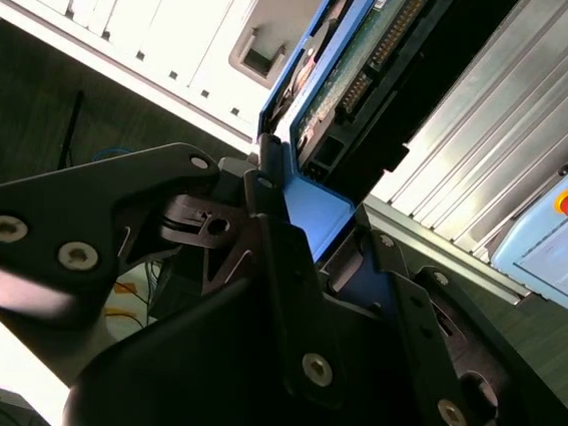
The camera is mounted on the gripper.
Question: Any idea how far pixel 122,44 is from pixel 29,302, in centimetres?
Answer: roughly 43 cm

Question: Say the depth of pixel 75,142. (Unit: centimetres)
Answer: roughly 133 cm

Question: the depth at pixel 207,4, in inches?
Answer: roughly 16 in

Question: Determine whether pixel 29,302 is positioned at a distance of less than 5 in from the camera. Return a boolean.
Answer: true

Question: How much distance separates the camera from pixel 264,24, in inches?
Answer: roughly 16 in

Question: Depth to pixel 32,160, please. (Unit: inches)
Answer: roughly 54 in

